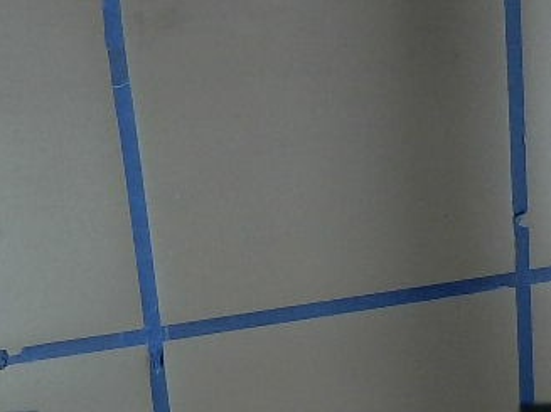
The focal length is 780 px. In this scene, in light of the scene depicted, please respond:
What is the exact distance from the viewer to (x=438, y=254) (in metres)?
0.511

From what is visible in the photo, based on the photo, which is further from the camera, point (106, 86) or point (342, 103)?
point (342, 103)

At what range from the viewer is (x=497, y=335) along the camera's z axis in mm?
533

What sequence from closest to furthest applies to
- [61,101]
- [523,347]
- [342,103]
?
[61,101] < [342,103] < [523,347]

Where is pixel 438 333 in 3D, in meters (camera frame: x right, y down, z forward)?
(0.105, 0.082, 0.525)

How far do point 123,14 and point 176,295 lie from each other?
17.3 cm

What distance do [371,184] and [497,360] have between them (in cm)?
15.1

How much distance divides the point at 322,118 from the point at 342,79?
0.086ft

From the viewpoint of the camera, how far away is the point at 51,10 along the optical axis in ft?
1.406

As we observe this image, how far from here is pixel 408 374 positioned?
0.528m

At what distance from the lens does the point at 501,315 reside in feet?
1.737

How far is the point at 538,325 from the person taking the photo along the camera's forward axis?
53.6 centimetres

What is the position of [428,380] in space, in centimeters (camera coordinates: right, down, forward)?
(9.9, 11.4, 53.2)

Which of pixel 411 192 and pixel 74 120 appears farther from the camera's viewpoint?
pixel 411 192

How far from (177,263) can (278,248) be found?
0.207ft

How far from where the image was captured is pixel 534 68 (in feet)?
1.613

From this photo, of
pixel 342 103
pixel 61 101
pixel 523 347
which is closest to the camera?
pixel 61 101

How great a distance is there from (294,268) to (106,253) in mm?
116

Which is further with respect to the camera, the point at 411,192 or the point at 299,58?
the point at 411,192

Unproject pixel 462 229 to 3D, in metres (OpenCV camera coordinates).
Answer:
(0.118, 0.014, 0.509)

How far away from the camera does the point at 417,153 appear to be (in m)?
0.491

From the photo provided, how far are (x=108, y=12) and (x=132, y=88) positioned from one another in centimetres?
4.5

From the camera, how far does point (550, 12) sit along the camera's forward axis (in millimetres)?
484
